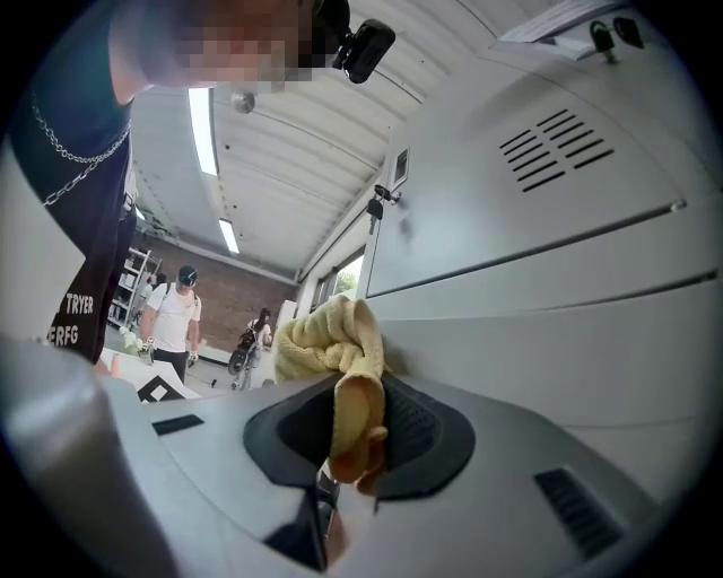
how far away is the cloth @ column 336, row 339 from the camera in this shot
Tell me briefly. 108 mm, roughly.
Can you tell how far point column 280, row 176 is from the camera? Tell me briefly. The camera is 1706 mm from point column 280, row 176.
Measure the door @ column 497, row 209 to the cloth @ column 336, row 339, straight line. Tell me briefly. 139 mm or so.
